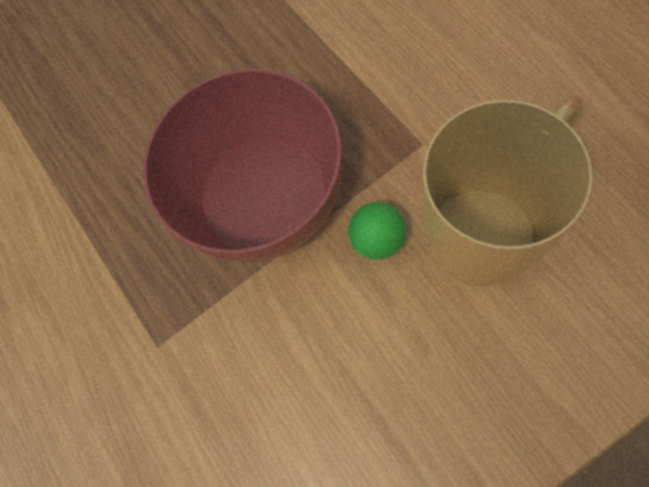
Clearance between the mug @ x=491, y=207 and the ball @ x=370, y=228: 1.3 centimetres
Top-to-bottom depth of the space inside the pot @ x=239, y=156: 6.2 centimetres
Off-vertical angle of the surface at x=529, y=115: 0 deg
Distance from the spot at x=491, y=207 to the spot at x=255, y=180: 17.5 centimetres
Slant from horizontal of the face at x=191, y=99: 87 deg
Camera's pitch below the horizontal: 70 deg
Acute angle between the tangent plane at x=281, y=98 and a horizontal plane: 78 deg
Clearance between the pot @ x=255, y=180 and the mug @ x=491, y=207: 5.5 centimetres
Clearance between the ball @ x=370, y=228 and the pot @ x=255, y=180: 1.5 centimetres
